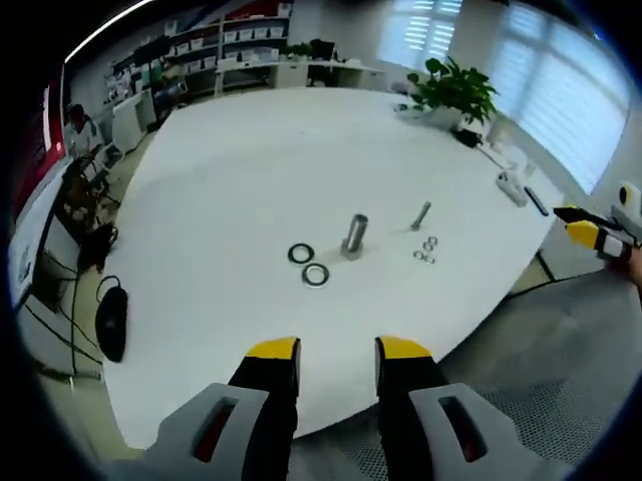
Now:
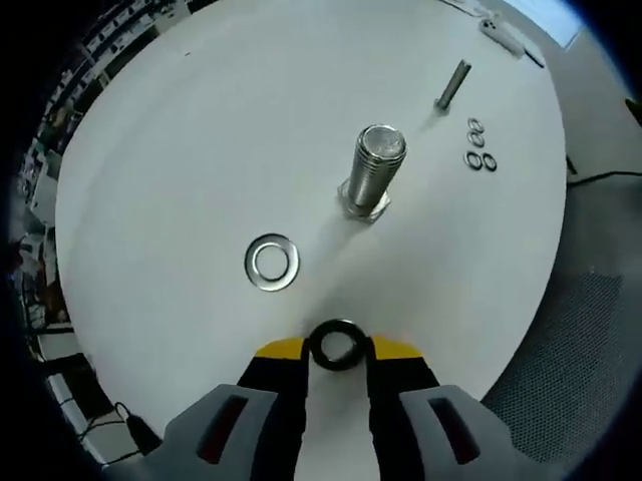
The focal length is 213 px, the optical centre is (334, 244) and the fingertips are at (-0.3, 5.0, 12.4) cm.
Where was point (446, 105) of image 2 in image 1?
[417, 226]
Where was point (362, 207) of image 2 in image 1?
[349, 251]
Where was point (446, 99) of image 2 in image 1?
[417, 222]
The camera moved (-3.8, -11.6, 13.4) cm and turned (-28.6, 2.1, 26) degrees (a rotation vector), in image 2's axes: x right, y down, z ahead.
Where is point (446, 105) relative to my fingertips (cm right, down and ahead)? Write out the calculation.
Same point in image 1: (417, 226)
Lens distortion: too large to triangulate
Depth ≈ 14.6 cm
Right of the camera ≈ 10.4 cm
Down from the camera ≈ -12.8 cm
Offset = (right, down, depth) - fingertips = (10.4, -12.8, 14.6) - (-0.3, 5.0, 12.4) = (10.7, -17.8, 2.2) cm
Is that point where the fingertips would close? no
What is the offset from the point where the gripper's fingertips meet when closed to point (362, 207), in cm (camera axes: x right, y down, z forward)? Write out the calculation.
Same point in image 1: (349, 251)
Lens distortion: small
Without the rotation = (349, 251) rotated by (28.6, -2.1, -26) degrees = (318, 134)
Shift in y = 134 - 207 = -73 px
Pixels from centre = 134 - 244 = -110 px
Depth = (focal length × move down - pixels from centre × move ahead) / shift = (213 × (-11.6) - (-110) × 13.4) / (-73) = (-2470.8 - (-1474)) / (-73) = -996.8 / (-73) = 13.7 cm
Right of the camera = (x - centre x) × depth / focal length = (362 - 334) × 13.7 / 213 = 1.8 cm
Down from the camera = (y - centre y) × depth / focal length = (207 - 244) × 13.7 / 213 = -2.4 cm
Offset = (right, down, depth) - fingertips = (1.8, -2.4, 13.7) - (-0.3, 5.0, 12.4) = (2.1, -7.4, 1.3) cm
Is that point where the fingertips would close? no
